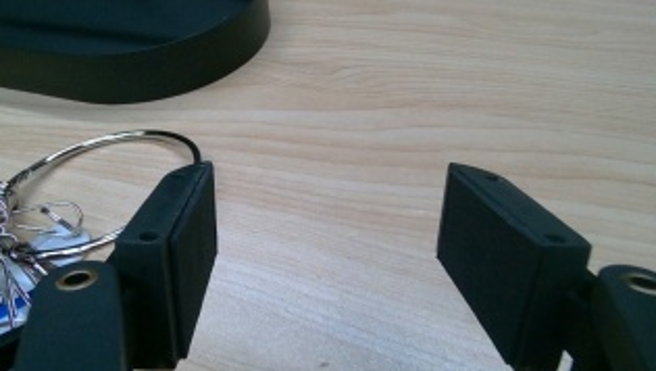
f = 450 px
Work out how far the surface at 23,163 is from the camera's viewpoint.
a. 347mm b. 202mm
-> b
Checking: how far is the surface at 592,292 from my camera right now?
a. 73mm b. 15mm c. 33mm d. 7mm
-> a
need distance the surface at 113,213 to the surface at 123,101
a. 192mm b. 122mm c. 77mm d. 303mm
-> c
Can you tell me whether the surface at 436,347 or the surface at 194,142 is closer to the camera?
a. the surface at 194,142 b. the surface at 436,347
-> b
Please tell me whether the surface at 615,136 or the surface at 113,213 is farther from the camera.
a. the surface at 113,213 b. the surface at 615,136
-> b
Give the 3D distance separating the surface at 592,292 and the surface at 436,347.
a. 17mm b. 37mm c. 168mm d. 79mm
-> d
